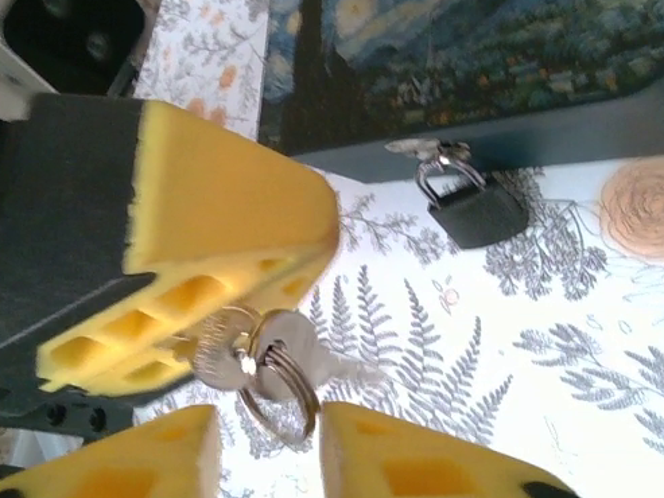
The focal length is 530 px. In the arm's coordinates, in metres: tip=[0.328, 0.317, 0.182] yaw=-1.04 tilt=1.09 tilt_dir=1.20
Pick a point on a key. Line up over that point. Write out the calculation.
Key: pixel (222, 365)
Going straight down, the gripper lands at: (610, 409)
Error right in the image: about -0.007 m
Error up in the image: about 0.011 m
Image right, in the arm's axes = (cos(yaw), sin(yaw)) = (cos(-1.04), sin(-1.04)) = (0.506, -0.862)
Image up, in the arm's axes = (-sin(yaw), cos(yaw)) = (0.862, 0.506)
Move = error right * image right + error up * image up = -0.007 * (0.506, -0.862) + 0.011 * (0.862, 0.506) = (0.006, 0.012) m
New position = tip + move = (0.328, 0.317) + (0.006, 0.012) = (0.334, 0.329) m
Length of the move = sqrt(0.006^2 + 0.012^2) = 0.013 m
Lined up to begin with (within 0.02 m)? 0.013 < 0.02, so yes
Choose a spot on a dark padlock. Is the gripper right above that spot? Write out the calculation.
Dark padlock: pixel (480, 214)
Going straight down, the gripper lands at: (610, 409)
Error right in the image: about -0.025 m
Error up in the image: about 0.078 m
Image right, in the arm's axes = (cos(yaw), sin(yaw)) = (cos(-1.04), sin(-1.04)) = (0.506, -0.862)
Image up, in the arm's axes = (-sin(yaw), cos(yaw)) = (0.862, 0.506)
Move = error right * image right + error up * image up = -0.025 * (0.506, -0.862) + 0.078 * (0.862, 0.506) = (0.055, 0.061) m
New position = tip + move = (0.328, 0.317) + (0.055, 0.061) = (0.383, 0.378) m
Length of the move = sqrt(0.055^2 + 0.061^2) = 0.082 m
Lined up (within 0.02 m)? 0.082 >= 0.02, so no
